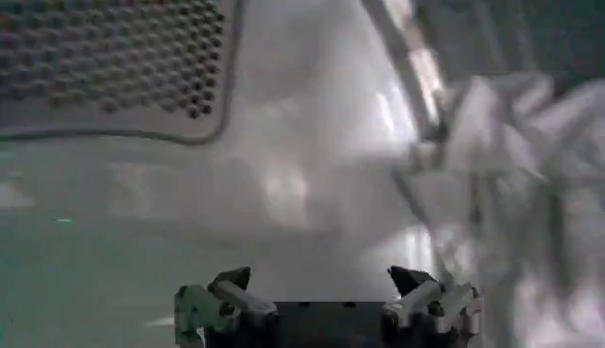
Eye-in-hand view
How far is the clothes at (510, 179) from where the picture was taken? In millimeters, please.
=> About 271 millimeters.
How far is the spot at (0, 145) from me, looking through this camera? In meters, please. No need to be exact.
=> 0.15 meters.
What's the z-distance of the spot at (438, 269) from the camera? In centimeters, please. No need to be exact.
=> Around 31 centimeters.
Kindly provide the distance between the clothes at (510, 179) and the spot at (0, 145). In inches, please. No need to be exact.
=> approx 14 inches
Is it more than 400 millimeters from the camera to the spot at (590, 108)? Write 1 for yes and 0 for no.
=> 0
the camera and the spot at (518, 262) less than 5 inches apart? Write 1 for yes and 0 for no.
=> 0
